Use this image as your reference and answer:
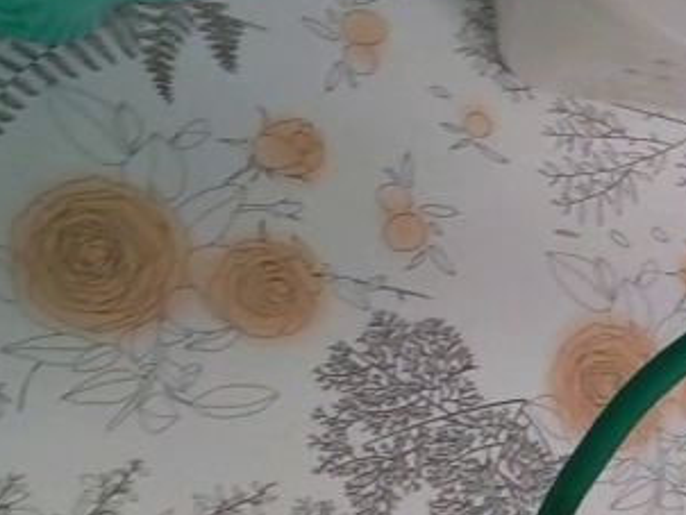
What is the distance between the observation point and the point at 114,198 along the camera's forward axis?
0.236m

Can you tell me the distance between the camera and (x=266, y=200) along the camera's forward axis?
24.6 centimetres

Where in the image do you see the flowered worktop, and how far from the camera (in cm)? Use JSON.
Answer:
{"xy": [98, 425], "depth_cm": 22.2}

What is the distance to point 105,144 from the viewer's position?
9.41 inches

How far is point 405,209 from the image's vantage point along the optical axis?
0.255m

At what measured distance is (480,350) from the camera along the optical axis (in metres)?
0.251

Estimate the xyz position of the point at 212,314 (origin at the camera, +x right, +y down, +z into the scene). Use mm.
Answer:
(-33, 15, 235)

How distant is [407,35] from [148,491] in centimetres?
14.7

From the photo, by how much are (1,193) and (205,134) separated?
0.168 ft

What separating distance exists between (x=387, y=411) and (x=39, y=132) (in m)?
0.112

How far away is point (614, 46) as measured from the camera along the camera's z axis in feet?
0.668

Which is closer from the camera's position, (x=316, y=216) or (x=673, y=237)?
(x=316, y=216)

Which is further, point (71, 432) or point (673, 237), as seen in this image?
point (673, 237)

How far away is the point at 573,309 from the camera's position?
0.262m

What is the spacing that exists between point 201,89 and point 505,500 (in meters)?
0.139

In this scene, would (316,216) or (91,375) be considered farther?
(316,216)

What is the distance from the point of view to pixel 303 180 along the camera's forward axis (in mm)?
250

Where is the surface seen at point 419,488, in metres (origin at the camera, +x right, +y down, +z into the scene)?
(0.021, 0.063, 0.237)
